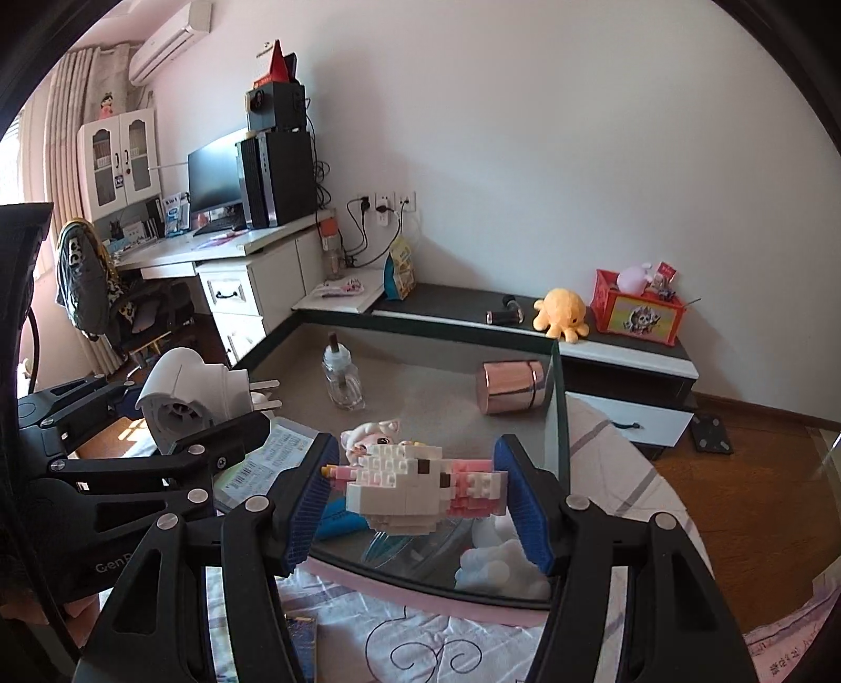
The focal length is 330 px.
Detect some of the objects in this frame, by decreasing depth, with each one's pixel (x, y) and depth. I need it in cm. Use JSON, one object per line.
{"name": "black computer monitor", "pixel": [214, 182], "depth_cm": 115.6}
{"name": "black computer tower", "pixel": [289, 188], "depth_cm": 100.9}
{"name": "black computer tower", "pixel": [250, 179], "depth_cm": 91.1}
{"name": "orange octopus plush", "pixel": [563, 311], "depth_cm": 90.8}
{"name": "red toy box", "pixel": [647, 317], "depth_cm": 88.2}
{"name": "copper metal canister", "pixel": [504, 386], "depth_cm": 25.8}
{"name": "white plush toy", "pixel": [498, 564], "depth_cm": 12.5}

